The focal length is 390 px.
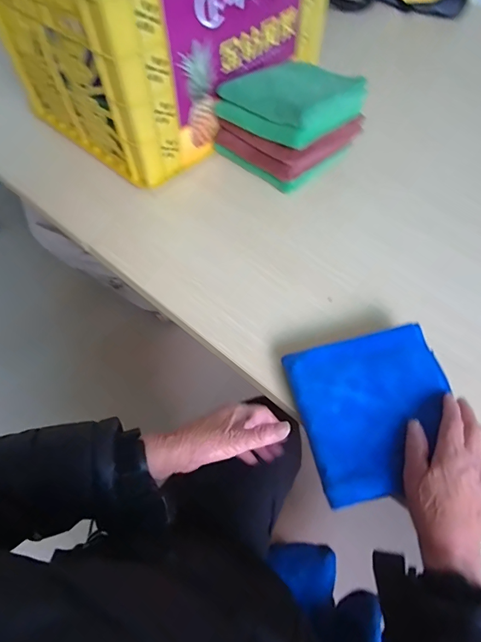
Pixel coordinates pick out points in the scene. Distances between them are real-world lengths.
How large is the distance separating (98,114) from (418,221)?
56.4cm

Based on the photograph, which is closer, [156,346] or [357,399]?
[357,399]

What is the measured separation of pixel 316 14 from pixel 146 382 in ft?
3.853

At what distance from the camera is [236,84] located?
2.010 feet

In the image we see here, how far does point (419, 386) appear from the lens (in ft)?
1.370

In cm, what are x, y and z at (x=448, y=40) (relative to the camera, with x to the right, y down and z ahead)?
(54.4, -73.2, 101.3)

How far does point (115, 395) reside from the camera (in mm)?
1473

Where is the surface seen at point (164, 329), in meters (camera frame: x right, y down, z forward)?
(-0.274, 0.033, 1.409)

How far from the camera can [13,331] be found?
2.020 meters

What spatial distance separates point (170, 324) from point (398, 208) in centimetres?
91.7

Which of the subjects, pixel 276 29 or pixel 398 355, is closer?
pixel 398 355

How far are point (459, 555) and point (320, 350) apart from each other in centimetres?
22.5

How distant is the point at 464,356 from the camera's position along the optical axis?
65.1 cm

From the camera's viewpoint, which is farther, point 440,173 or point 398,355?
point 440,173

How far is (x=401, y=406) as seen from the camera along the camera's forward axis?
40.6 cm

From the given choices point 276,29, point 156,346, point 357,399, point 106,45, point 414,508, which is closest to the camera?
point 414,508

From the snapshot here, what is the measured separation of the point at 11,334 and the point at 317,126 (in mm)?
1973

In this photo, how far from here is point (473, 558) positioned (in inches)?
11.93

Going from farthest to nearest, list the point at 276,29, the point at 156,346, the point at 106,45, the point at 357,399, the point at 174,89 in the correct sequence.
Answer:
the point at 156,346, the point at 276,29, the point at 174,89, the point at 106,45, the point at 357,399

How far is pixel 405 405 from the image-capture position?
407 mm

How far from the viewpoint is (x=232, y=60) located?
60.8 centimetres

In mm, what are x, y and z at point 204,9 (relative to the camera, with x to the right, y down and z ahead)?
(-48, -418, 527)

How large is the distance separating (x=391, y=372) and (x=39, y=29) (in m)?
0.676
